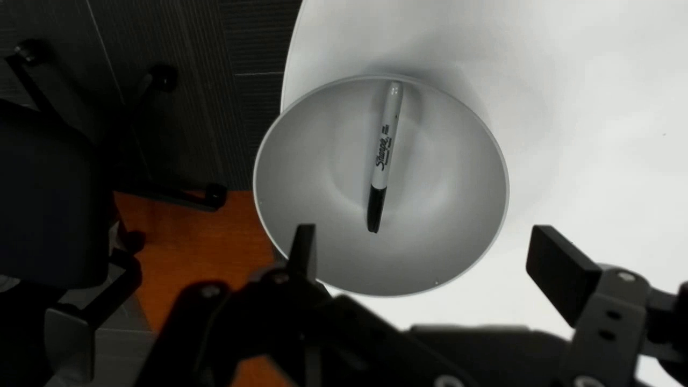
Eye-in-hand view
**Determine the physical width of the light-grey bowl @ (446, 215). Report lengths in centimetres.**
18 centimetres

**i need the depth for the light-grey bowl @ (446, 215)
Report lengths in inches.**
13 inches

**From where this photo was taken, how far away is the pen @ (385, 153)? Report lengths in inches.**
12 inches

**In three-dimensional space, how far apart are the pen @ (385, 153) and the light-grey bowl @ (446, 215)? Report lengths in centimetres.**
8 centimetres

